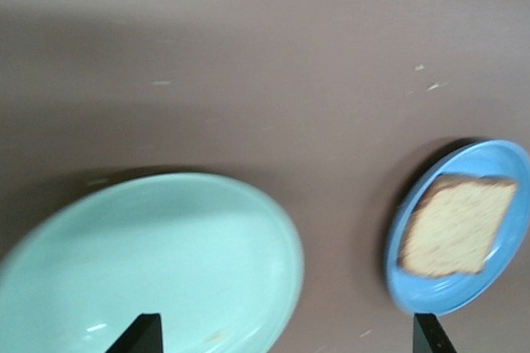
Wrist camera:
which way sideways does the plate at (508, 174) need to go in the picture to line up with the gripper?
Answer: left
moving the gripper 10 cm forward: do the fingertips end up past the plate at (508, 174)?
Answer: no
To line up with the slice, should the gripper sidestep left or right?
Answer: right
